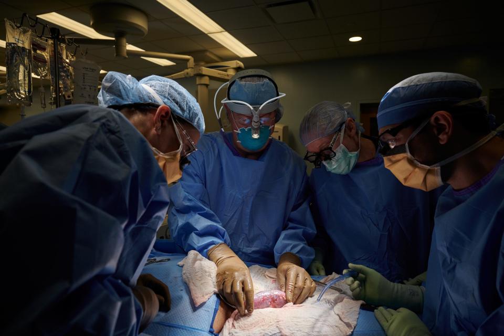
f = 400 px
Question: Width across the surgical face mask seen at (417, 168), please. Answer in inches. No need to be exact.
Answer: Approximately 6 inches

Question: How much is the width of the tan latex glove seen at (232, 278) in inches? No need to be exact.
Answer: Approximately 3 inches

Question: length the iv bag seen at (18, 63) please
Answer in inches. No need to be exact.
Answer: Approximately 10 inches

